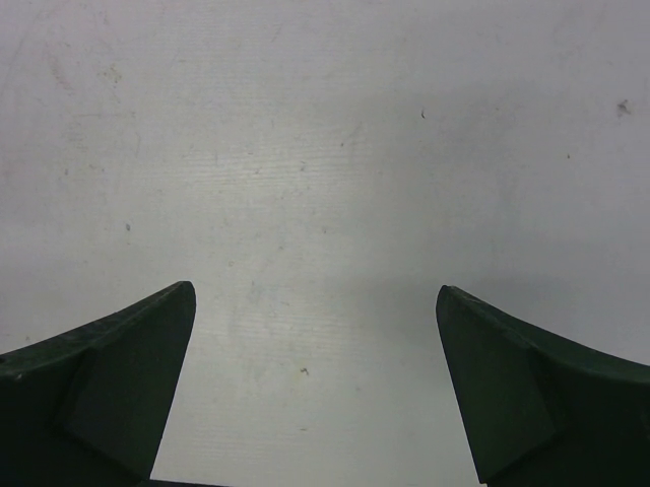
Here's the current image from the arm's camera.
Tell me the distance from the camera to the spot at (369, 309). Use cm. Leave out the unit.

31.6

depth from camera for the spot at (319, 21)
Use cm. Leave out the unit.

30.6

I want to know how far the spot at (237, 231) is from the camera. Use cm. Leave out the unit.

32.3

distance from camera to the spot at (631, 346)? Use cm. Leave out the unit.

29.6

In three-dimensional space, how far apart are the spot at (470, 49) and the spot at (319, 21)? Use cm. Leave out the unit.

11.7

